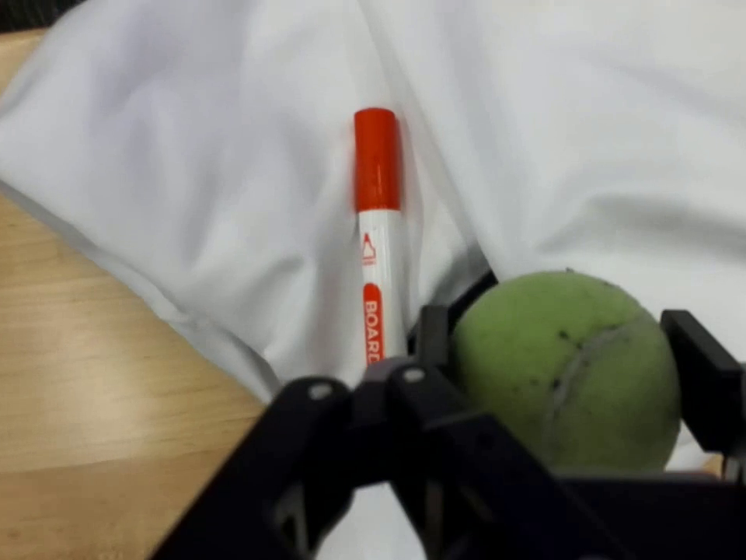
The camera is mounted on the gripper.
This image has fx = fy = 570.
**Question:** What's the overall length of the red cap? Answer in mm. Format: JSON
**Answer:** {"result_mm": 37}

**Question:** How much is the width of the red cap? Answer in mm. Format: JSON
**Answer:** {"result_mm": 15}

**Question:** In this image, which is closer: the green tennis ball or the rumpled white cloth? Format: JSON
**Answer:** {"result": "green tennis ball"}

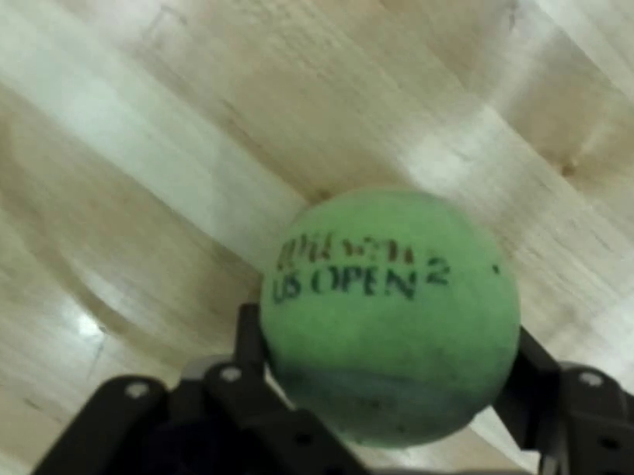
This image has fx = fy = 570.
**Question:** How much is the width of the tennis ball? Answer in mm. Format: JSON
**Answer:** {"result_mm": 58}

